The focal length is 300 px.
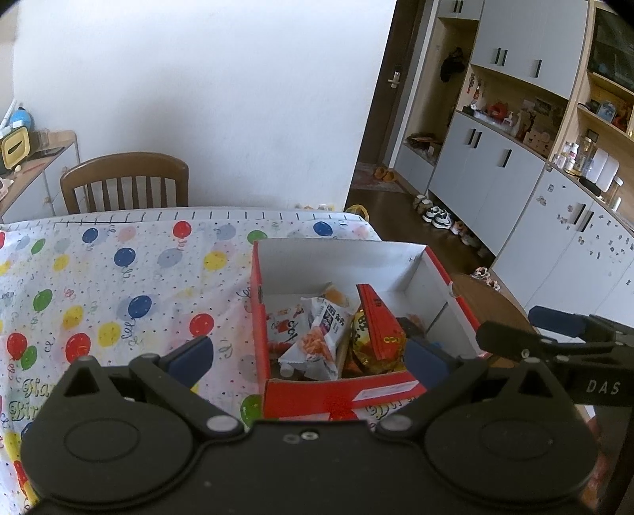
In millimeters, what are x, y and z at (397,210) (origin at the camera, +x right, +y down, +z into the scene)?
(746, -506, 2447)

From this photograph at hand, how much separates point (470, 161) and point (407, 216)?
0.733 metres

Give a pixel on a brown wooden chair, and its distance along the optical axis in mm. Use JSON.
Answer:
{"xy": [125, 166], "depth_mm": 736}

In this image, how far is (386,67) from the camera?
235.7 centimetres

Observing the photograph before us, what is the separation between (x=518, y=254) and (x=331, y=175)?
1366mm

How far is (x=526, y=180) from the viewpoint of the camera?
1.493m

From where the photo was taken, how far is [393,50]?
2240 millimetres

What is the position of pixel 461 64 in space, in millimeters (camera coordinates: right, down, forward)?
(1473, -2003, 2080)

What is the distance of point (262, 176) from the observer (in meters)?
1.272

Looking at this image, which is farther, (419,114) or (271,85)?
(419,114)

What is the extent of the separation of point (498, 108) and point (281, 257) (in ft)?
8.236

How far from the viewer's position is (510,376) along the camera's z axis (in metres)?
0.072

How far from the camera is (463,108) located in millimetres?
1983

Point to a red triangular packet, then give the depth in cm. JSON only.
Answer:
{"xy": [378, 323], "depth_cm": 32.9}

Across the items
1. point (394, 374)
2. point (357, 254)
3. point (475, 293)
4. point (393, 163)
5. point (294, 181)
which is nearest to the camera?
point (394, 374)

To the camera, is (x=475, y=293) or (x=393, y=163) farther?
(x=393, y=163)

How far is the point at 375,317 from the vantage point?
335 millimetres

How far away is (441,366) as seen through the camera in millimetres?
100

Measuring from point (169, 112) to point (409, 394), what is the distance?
1209mm
